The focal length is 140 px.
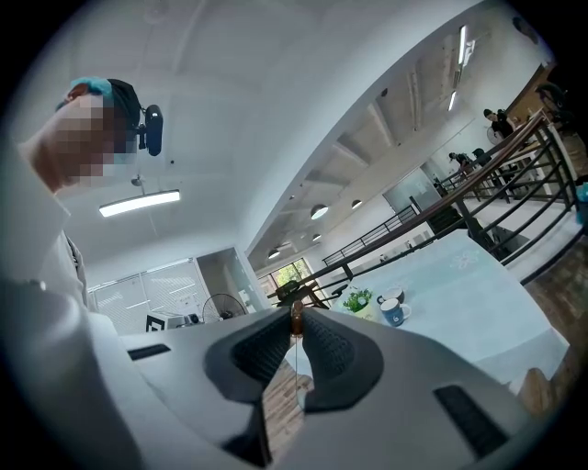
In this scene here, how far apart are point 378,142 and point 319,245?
609.7 centimetres

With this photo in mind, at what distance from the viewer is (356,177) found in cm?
601.7

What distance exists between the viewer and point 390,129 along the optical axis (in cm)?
359.9

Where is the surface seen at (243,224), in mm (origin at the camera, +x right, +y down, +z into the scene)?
(-1144, -258, 2934)

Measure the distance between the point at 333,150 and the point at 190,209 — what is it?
4406 millimetres

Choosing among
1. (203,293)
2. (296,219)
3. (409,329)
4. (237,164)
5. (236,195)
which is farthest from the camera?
(296,219)

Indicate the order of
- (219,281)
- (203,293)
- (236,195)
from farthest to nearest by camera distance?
(219,281)
(236,195)
(203,293)

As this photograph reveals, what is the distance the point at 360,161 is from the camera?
4.939 metres

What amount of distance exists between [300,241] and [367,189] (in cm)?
419.4

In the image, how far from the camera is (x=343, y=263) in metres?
1.587

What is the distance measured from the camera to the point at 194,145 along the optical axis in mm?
1856

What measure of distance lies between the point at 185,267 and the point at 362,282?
9.740 feet

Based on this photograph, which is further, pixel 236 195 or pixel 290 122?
pixel 236 195

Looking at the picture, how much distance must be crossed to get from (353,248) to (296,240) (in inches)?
118.02

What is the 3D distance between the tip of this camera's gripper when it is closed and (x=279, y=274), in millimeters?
6840

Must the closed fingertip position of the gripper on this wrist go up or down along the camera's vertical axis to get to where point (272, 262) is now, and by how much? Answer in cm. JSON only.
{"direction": "down", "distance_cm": 121.3}

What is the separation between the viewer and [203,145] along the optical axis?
195.8 centimetres

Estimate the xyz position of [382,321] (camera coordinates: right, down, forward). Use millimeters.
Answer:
(372, 369, 484)

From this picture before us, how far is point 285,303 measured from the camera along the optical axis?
160.1 centimetres

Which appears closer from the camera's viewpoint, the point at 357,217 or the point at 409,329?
the point at 409,329

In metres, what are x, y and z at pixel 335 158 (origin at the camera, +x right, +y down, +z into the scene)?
(1.360, -2.666, 4.287)

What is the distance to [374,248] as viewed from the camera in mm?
1290

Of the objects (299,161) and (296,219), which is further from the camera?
(296,219)

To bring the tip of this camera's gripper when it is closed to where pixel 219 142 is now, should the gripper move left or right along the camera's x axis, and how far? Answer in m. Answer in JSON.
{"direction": "left", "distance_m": 1.415}

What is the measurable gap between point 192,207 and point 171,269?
154.4 cm

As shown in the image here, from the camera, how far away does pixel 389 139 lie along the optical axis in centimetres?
418.7

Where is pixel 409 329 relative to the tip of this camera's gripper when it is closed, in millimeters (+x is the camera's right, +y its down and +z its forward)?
(404, 274, 244)
